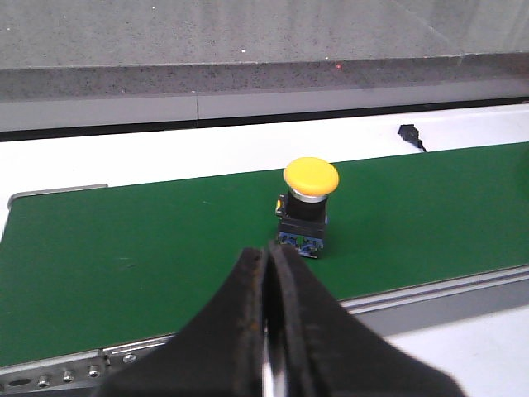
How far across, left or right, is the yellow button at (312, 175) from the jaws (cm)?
Right: 3.6 cm.

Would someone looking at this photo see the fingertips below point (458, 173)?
Yes.

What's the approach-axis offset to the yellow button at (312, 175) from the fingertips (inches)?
6.8 in.

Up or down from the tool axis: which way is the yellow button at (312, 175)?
Down.

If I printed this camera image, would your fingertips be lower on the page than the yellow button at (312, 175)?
Yes.

